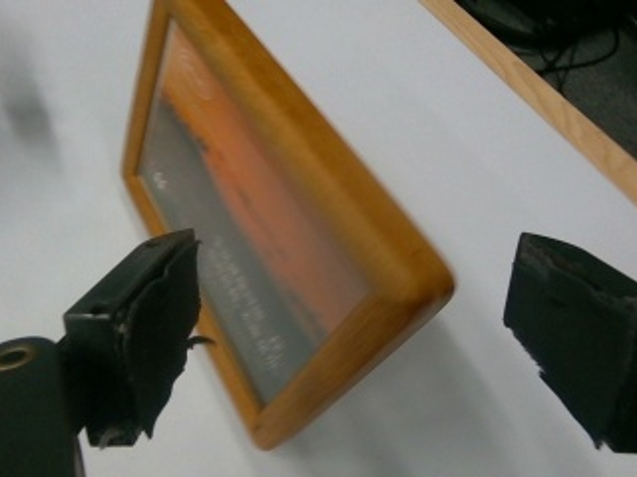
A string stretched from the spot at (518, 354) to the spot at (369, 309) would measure 14.6 centimeters.
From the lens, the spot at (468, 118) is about 31.1 centimeters away.
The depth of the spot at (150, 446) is 18.6 centimeters.
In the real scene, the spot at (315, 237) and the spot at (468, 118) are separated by 22.5 centimeters, point to point.
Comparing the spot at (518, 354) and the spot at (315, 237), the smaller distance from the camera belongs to the spot at (315, 237).
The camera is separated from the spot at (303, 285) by 14.2 centimeters.
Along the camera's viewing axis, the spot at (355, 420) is 20.0 centimeters out.
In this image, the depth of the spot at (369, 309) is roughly 11.6 centimeters.
